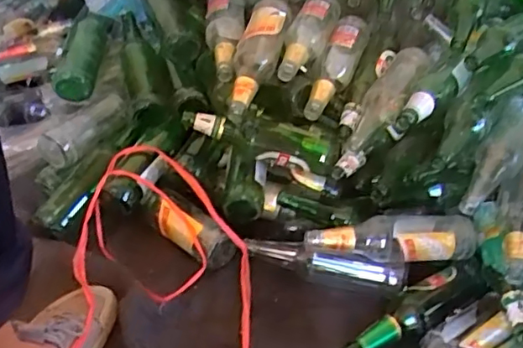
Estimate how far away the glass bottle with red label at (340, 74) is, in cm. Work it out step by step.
Edges: (359, 17), (313, 121)
Physical size ≈ 19.7 cm
Size in pixels = √((359 - 313)² + (121 - 17)²) = 114 px
Focal length ≈ 560 px
Depth = focal length · physical size / size in pixels = 560 · 19.7 / 114 = 96.8 cm
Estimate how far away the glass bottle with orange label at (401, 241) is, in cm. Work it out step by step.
Edges: (303, 238), (477, 238)
Physical size ≈ 26.5 cm
Size in pixels = 477 - 303 = 174 px
Depth = focal length · physical size / size in pixels = 560 · 26.5 / 174 = 85.3 cm
